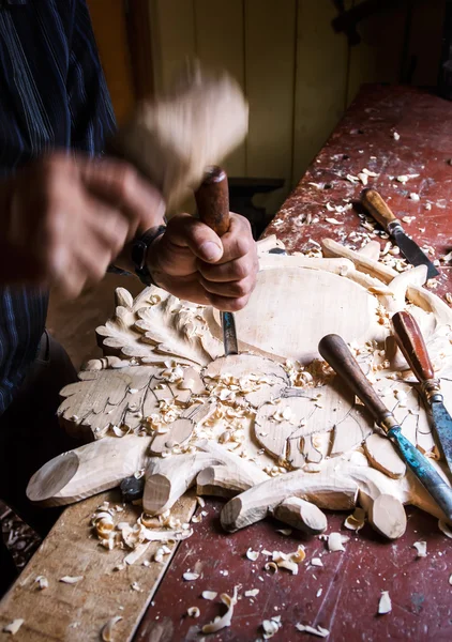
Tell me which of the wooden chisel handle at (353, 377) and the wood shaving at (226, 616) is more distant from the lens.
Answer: The wooden chisel handle
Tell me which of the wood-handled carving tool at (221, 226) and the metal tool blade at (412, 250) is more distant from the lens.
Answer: The metal tool blade
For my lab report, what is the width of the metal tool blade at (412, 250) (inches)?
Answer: About 0.9 in
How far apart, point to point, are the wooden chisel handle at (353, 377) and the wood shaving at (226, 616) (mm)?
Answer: About 276 mm
